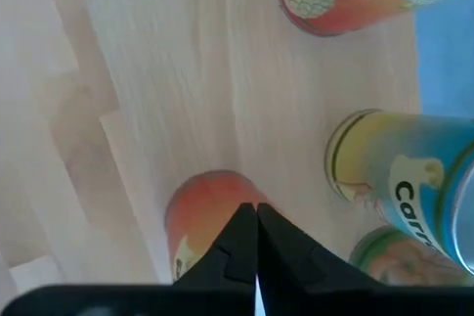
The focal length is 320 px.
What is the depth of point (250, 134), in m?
0.20
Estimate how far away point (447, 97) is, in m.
1.39
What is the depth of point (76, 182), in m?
0.33
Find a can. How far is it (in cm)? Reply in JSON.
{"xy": [436, 169], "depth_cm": 13.4}
